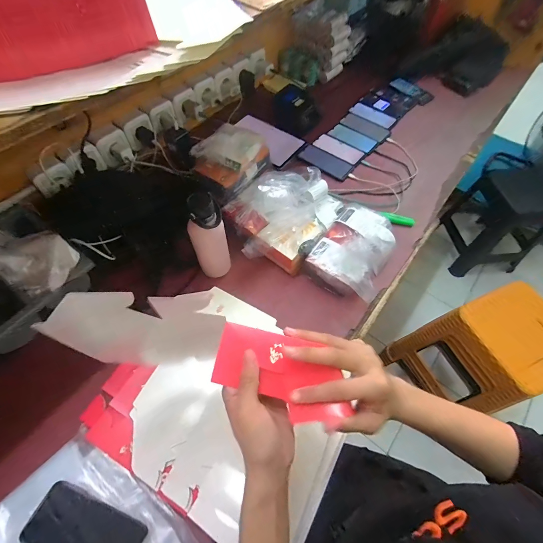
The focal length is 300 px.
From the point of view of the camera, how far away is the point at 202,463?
50.5cm

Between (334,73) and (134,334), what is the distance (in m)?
1.230

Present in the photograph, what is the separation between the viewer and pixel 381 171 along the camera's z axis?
90.0 centimetres

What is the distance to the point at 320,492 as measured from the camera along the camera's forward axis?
0.469 meters

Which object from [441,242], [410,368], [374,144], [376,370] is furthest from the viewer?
[441,242]

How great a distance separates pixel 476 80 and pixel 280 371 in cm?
134.5

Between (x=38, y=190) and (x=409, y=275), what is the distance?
1.671 metres

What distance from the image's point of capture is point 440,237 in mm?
1636

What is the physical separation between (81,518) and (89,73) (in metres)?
0.625

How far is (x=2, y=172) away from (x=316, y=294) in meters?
0.732

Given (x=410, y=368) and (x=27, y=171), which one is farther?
(x=410, y=368)

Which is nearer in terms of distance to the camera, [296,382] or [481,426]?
[296,382]

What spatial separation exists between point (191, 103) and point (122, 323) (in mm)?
647

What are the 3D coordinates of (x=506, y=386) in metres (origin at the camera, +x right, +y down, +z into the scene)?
(0.648, 0.318, 0.818)

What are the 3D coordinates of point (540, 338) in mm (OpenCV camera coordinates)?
(768, 192, 847)

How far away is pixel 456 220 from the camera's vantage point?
166.1 centimetres

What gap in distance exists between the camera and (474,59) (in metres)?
1.045

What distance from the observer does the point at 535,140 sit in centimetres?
174.2

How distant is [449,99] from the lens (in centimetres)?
111.6

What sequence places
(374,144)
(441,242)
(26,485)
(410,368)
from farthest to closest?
(441,242) → (410,368) → (374,144) → (26,485)

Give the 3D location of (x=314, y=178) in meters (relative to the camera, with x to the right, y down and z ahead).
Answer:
(0.110, -0.237, 0.759)

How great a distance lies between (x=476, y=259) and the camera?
159.7 cm

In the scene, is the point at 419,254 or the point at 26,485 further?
the point at 419,254
